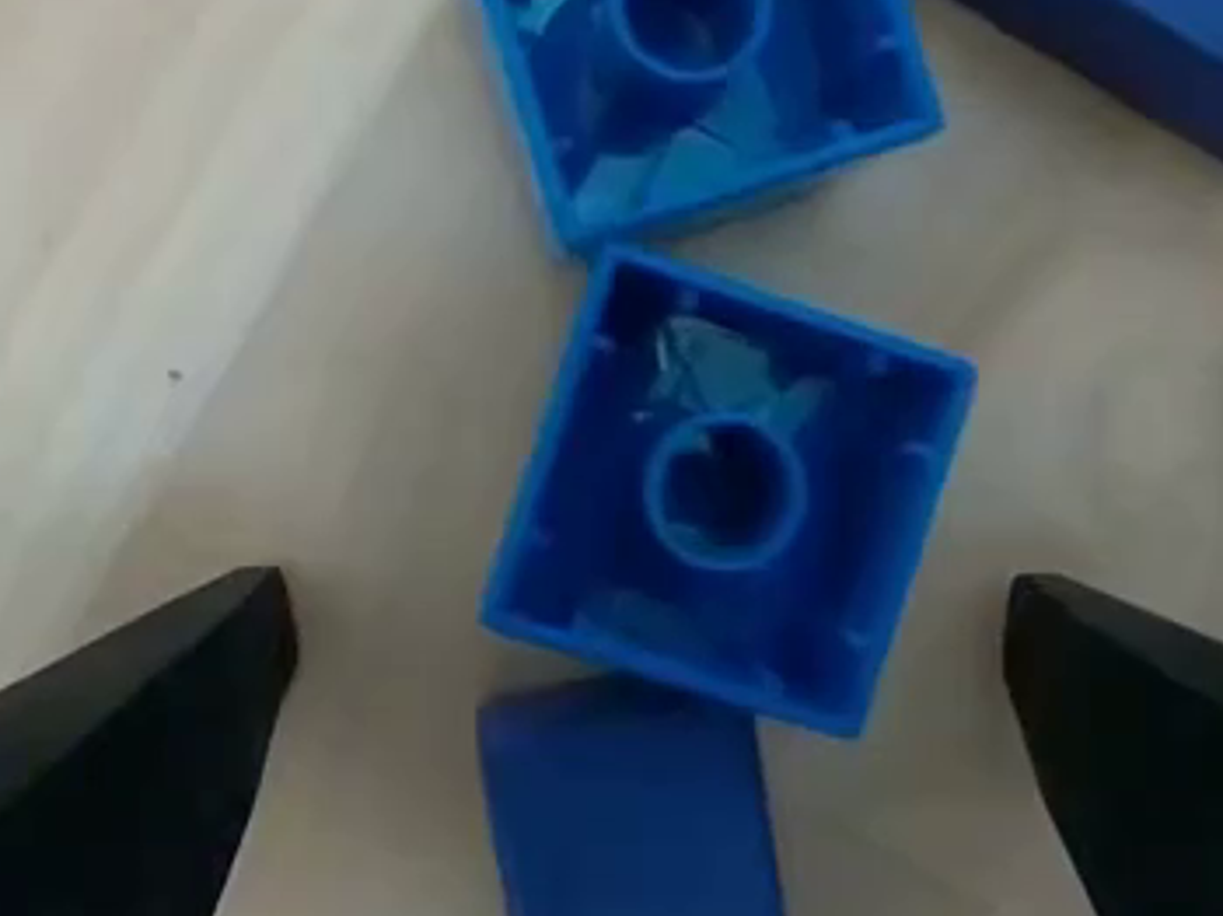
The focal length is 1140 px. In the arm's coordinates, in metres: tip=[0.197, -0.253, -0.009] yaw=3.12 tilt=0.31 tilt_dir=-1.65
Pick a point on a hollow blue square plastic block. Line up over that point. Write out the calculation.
Hollow blue square plastic block: at (725, 494)
Where the gripper would land: (644, 612)
Offset right in the image ≈ 0.005 m
Offset up in the image ≈ 0.013 m
Image right, in the arm's axes = (cos(yaw), sin(yaw)) = (cos(3.12), sin(3.12)) = (-1.000, 0.022)
Image up, in the arm's axes = (-sin(yaw), cos(yaw)) = (-0.022, -1.000)
Move = offset right * image right + offset up * image up = 0.005 * (-1.000, 0.022) + 0.013 * (-0.022, -1.000) = (-0.005, -0.013) m
Goal = tip + move = (0.197, -0.253) + (-0.005, -0.013) = (0.192, -0.266) m
Distance to move = sqrt((-0.005)^2 + (-0.013)^2) = 0.014 m
Already lined up (within 0.02 m)? 0.014 < 0.02, so yes
